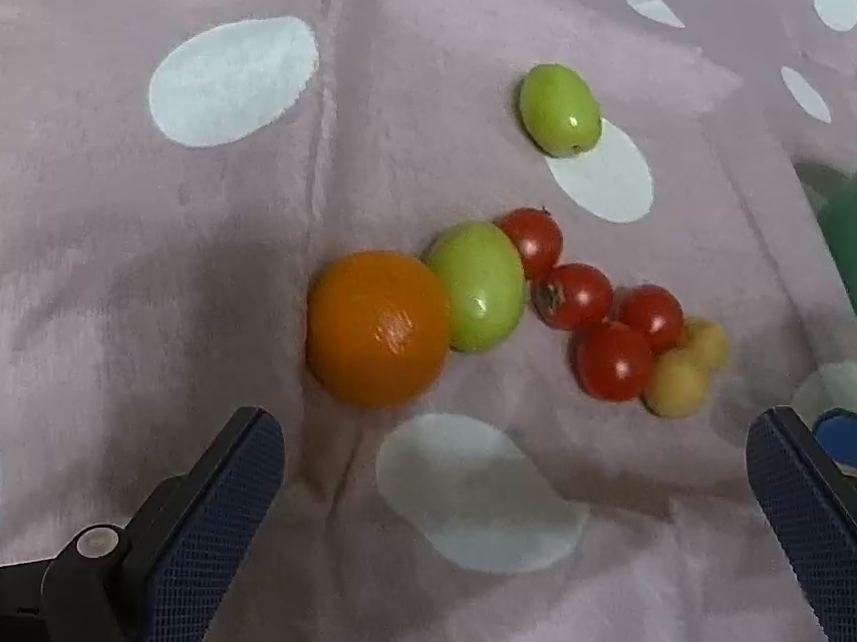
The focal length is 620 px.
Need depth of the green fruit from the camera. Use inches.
7.8 inches
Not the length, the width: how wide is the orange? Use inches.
1.6 inches
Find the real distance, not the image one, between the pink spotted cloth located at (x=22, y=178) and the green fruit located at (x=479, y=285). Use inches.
6.4 inches
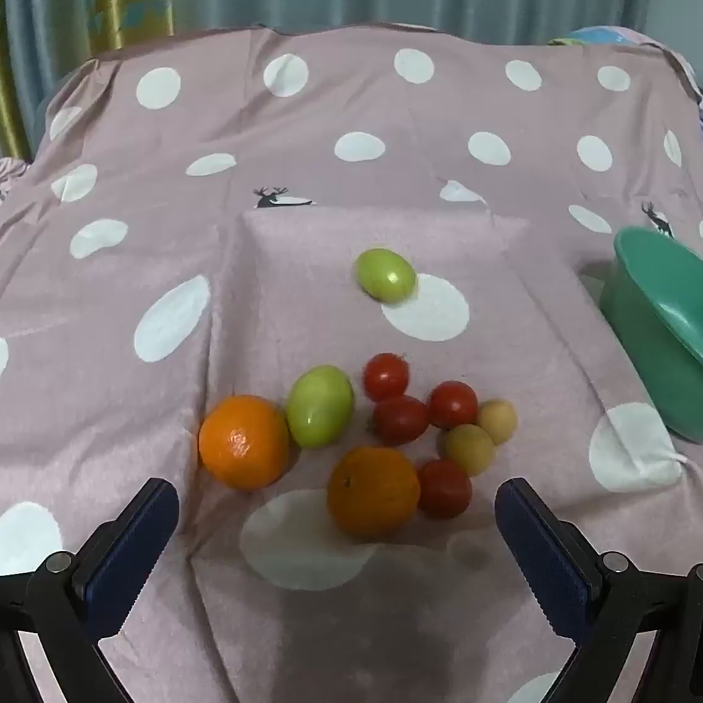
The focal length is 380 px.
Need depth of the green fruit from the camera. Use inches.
7.5 inches
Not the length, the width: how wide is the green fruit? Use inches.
1.5 inches
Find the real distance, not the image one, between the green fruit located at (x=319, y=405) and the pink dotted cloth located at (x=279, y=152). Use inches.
16.5 inches
